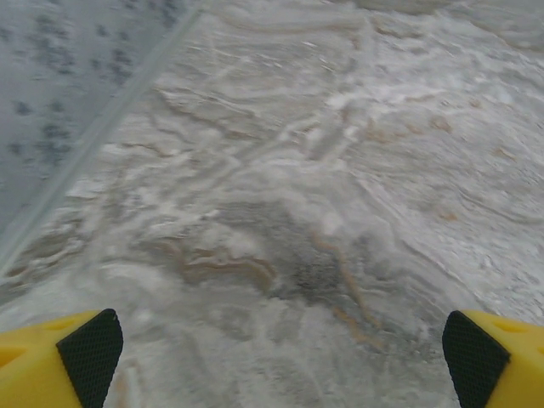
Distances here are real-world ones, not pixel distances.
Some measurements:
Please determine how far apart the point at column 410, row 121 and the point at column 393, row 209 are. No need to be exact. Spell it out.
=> eight centimetres
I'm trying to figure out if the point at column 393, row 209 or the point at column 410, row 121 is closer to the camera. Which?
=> the point at column 393, row 209
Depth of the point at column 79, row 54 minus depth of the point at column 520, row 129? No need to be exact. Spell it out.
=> nine centimetres
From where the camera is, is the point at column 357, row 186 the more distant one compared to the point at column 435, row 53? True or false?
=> false
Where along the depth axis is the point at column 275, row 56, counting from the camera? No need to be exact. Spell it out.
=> twenty-nine centimetres
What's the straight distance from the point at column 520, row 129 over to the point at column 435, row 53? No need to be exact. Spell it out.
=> ten centimetres
